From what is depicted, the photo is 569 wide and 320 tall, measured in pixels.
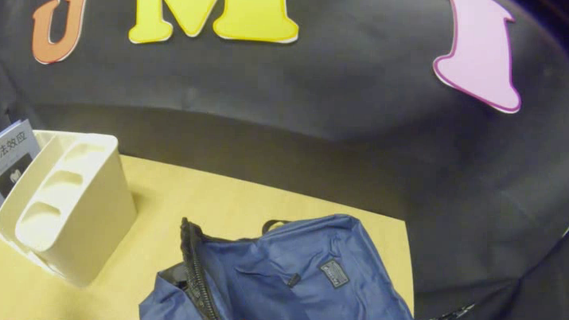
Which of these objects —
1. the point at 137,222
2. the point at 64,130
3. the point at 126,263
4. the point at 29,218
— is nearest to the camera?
the point at 29,218

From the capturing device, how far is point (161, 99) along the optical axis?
0.51m

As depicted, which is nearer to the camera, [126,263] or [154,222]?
[126,263]

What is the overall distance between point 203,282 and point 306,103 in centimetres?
37.6

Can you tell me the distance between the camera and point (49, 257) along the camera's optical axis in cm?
21.8

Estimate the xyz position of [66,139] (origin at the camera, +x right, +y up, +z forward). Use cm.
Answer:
(-42.1, 8.5, 39.7)

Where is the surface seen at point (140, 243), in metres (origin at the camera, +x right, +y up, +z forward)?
(-0.258, -0.161, 0.396)

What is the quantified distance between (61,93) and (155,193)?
1.615 ft

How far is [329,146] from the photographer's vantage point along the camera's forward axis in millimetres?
465

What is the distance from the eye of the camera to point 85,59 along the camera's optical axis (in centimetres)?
50.0

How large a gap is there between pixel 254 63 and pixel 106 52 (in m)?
0.38

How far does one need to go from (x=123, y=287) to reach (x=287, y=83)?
471mm

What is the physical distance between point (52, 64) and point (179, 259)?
2.413 ft

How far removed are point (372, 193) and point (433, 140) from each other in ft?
0.58

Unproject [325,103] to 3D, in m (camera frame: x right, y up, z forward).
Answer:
(0.069, 0.109, 0.426)

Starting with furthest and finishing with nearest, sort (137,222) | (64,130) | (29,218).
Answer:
(64,130) → (137,222) → (29,218)

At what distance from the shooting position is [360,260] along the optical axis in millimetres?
348

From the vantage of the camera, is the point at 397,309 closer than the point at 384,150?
Yes

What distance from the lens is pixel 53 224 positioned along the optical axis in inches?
10.44

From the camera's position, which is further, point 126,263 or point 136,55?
point 136,55

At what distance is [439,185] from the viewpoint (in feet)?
1.39

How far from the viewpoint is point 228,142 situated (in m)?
0.52

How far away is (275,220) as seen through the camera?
0.48 metres
